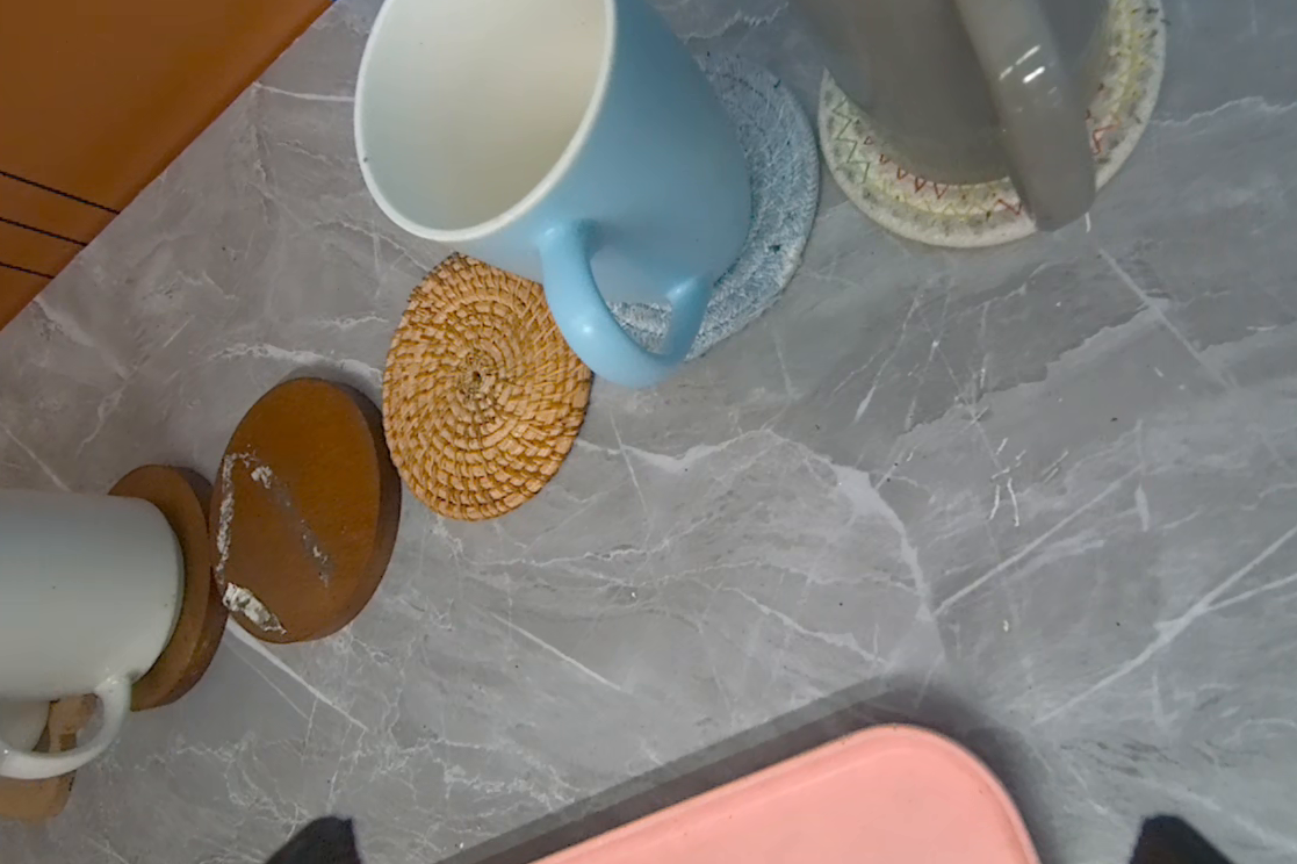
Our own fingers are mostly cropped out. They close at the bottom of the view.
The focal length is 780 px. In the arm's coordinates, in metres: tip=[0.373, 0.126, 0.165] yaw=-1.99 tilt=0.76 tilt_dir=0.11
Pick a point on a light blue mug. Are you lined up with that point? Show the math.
Light blue mug: at (539, 29)
Spot straight below the gripper: (971, 677)
Error right in the image ≈ -0.101 m
Error up in the image ≈ 0.174 m
Image right, in the arm's axes = (cos(yaw), sin(yaw)) = (cos(-1.99), sin(-1.99)) = (-0.407, -0.913)
Image up, in the arm's axes = (-sin(yaw), cos(yaw)) = (0.913, -0.407)
Move = error right · image right + error up · image up = -0.101 · (-0.407, -0.913) + 0.174 · (0.913, -0.407) = (0.200, 0.021) m
Target = tip + move = (0.373, 0.126) + (0.200, 0.021) = (0.573, 0.147) m
Length of the move = √(0.200² + 0.021²) = 0.201 m
Lined up (within 0.02 m)? 0.201 ≥ 0.02, so no
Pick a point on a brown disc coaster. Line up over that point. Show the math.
Brown disc coaster: at (484, 387)
Spot straight below the gripper: (971, 677)
Error right in the image ≈ -0.187 m
Error up in the image ≈ 0.096 m
Image right, in the arm's axes = (cos(yaw), sin(yaw)) = (cos(-1.99), sin(-1.99)) = (-0.407, -0.913)
Image up, in the arm's axes = (-sin(yaw), cos(yaw)) = (0.913, -0.407)
Move = error right · image right + error up · image up = -0.187 · (-0.407, -0.913) + 0.096 · (0.913, -0.407) = (0.164, 0.132) m
Target = tip + move = (0.373, 0.126) + (0.164, 0.132) = (0.537, 0.258) m
Length of the move = √(0.164² + 0.132²) = 0.211 m
Lined up to begin with (within 0.02 m)? 0.211 ≥ 0.02, so no
